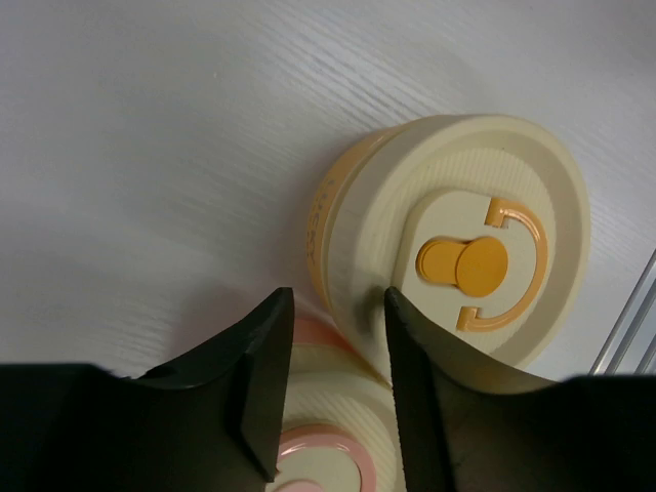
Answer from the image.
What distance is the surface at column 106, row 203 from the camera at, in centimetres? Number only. 17.0
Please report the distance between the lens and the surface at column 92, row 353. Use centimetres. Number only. 18.0
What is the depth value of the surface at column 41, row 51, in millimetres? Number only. 152
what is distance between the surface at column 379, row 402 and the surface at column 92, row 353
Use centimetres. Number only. 13.0
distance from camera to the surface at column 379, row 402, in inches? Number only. 6.2
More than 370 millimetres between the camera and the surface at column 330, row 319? No.
